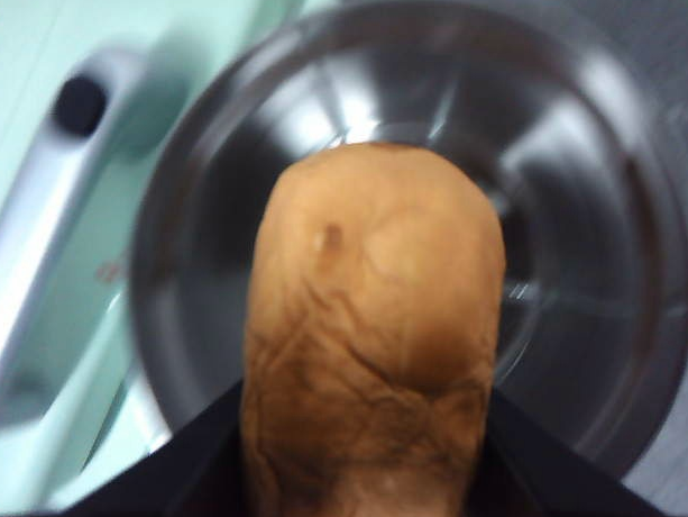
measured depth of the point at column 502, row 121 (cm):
16.3
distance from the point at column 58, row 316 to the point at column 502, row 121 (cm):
17.0
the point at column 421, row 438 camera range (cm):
7.8
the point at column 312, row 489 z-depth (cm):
7.7
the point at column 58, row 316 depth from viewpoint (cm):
18.8
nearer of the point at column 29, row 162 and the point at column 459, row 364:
point at column 459, row 364
